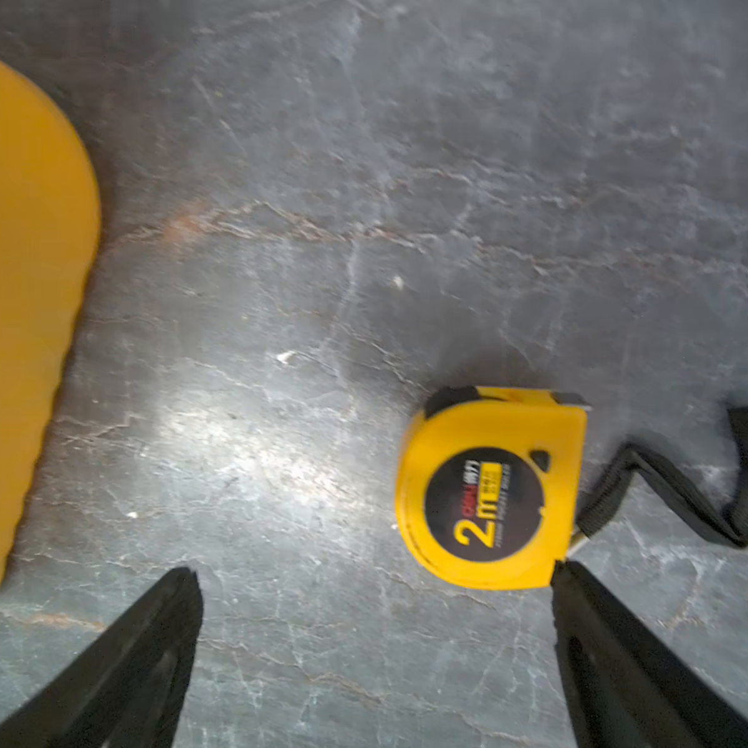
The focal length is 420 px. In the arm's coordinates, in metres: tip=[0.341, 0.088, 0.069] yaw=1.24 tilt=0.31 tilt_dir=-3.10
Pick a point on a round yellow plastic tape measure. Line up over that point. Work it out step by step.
Round yellow plastic tape measure: pixel (494, 442)
Going straight down, the gripper lands at: (394, 478)
Error right in the image ≈ 0.031 m
Error up in the image ≈ 0.024 m
Image right, in the arm's axes = (cos(yaw), sin(yaw)) = (cos(1.24), sin(1.24)) = (0.325, 0.946)
Image up, in the arm's axes = (-sin(yaw), cos(yaw)) = (-0.946, 0.325)
Move = error right * image right + error up * image up = 0.031 * (0.325, 0.946) + 0.024 * (-0.946, 0.325) = (-0.013, 0.037) m
New position = tip + move = (0.341, 0.088) + (-0.013, 0.037) = (0.328, 0.125) m
Distance to move = sqrt((-0.013)^2 + 0.037^2) = 0.039 m
Already lined up (within 0.02 m)? 0.039 >= 0.02, so no
